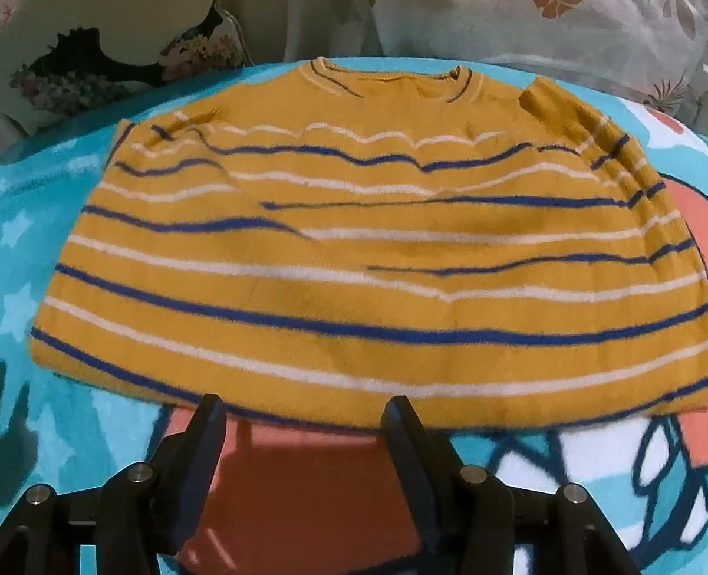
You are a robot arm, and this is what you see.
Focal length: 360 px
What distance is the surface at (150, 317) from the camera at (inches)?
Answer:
5.9 inches or so.
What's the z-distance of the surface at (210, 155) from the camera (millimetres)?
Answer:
Depth: 192 millimetres.
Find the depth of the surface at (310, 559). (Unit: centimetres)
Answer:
Roughly 12.0 centimetres.
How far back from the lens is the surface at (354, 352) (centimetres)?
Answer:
That's 13.5 centimetres.
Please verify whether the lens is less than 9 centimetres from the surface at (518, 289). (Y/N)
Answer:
N
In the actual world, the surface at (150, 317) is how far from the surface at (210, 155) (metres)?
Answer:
Estimated: 0.102 metres.
